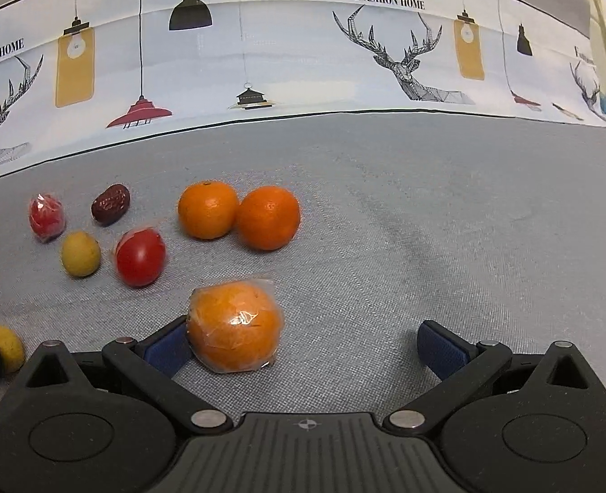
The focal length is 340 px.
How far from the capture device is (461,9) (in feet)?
1.40

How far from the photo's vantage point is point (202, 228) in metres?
0.19

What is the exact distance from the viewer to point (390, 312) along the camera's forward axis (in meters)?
0.16

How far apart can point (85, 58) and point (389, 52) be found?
43.6 cm

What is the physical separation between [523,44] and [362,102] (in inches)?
17.53

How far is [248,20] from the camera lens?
0.37 metres

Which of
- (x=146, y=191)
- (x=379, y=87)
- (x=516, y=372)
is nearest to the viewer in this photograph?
(x=516, y=372)

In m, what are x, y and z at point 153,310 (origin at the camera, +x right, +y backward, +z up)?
(-0.076, -0.157, -0.032)

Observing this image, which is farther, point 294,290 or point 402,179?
point 402,179

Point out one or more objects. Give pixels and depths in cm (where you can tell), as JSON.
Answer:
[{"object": "wrapped red fruit", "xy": [46, 216], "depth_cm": 18.6}, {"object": "printed cloth band", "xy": [312, 53]}, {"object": "plastic-wrapped orange", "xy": [235, 326], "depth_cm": 11.5}, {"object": "dark brown date-like fruit", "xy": [110, 204], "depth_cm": 20.3}, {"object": "wrapped red tomato", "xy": [141, 257], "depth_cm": 16.1}]

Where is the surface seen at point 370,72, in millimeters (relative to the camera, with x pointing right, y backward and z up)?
(95, -427, 247)

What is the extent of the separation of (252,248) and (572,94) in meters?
0.83

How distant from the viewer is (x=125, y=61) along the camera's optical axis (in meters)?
0.35

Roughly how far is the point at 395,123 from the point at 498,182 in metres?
0.13

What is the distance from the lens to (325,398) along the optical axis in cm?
12.7

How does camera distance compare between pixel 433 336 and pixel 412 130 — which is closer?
pixel 433 336

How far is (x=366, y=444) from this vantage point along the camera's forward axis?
5.1 cm

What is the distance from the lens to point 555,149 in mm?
338
